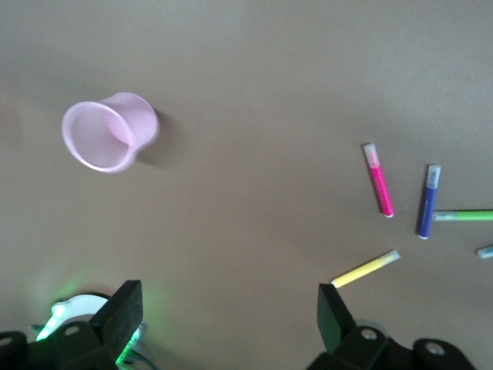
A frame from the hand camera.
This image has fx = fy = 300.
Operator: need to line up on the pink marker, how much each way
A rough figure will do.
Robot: right: 210 millimeters, up: 50 millimeters
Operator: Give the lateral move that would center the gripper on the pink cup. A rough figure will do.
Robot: left: 206 millimeters
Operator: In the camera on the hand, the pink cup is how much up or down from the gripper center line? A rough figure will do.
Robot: up: 121 millimeters
